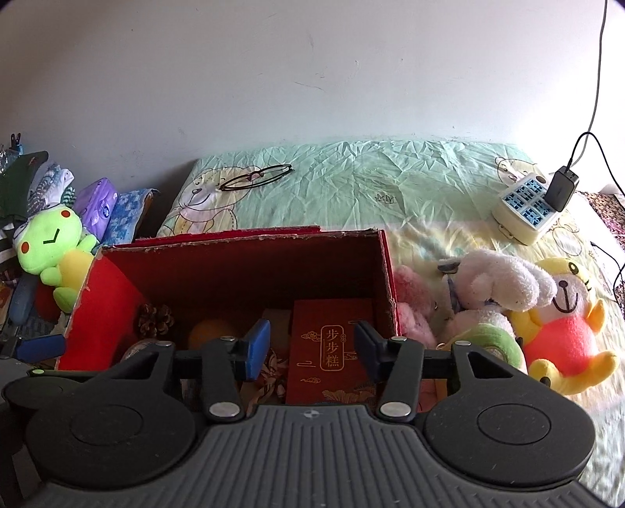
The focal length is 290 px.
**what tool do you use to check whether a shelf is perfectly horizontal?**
a spirit level

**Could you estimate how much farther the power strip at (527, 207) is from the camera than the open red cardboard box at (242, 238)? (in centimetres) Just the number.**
12.3

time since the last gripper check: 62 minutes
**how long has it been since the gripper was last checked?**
62 minutes

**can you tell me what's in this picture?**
a black gripper is in front of an open red box holding a few items, with plush toys, glasses and a white power strip on a patterned sheet around it.

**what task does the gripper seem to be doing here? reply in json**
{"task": "picking up or placing items in an open box"}

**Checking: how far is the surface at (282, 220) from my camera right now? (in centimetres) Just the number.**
44.1

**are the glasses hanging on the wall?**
no, the glasses are lying on the patterned sheet.

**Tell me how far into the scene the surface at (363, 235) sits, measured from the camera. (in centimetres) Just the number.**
23.6

